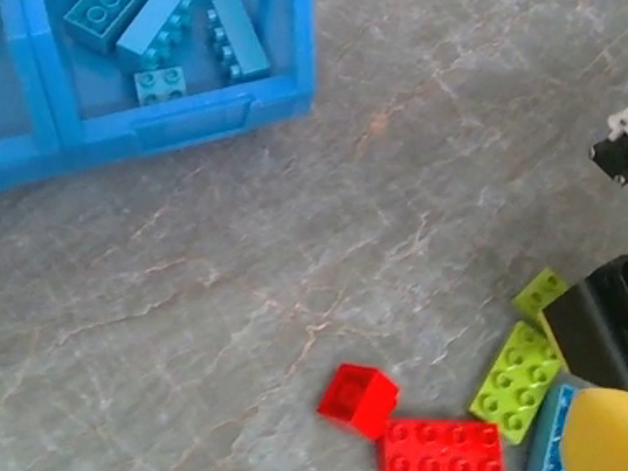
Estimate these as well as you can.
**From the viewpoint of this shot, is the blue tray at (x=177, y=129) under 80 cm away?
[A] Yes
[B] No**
[A]

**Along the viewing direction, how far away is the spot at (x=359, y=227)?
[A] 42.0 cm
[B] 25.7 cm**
[A]

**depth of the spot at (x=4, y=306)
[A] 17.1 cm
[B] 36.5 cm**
[B]

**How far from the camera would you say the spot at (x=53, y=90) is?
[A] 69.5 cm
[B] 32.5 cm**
[B]

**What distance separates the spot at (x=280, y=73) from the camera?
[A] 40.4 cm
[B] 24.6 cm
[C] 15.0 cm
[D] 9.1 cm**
[A]

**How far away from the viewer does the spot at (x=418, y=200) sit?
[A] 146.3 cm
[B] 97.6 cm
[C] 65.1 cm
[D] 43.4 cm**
[D]

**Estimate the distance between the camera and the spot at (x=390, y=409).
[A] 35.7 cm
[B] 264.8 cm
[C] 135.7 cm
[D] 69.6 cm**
[A]

